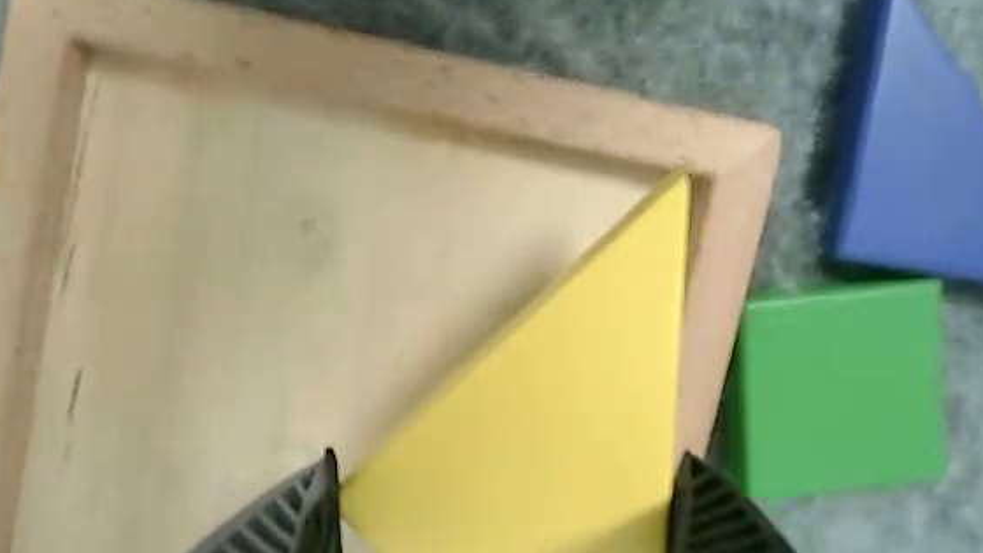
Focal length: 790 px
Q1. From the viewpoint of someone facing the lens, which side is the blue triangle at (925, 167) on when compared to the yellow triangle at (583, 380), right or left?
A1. Left.

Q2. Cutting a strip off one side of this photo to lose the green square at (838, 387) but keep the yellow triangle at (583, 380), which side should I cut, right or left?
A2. Right.

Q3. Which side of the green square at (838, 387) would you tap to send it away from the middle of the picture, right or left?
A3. Left.

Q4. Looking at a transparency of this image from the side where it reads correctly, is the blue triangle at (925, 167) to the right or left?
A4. Right.

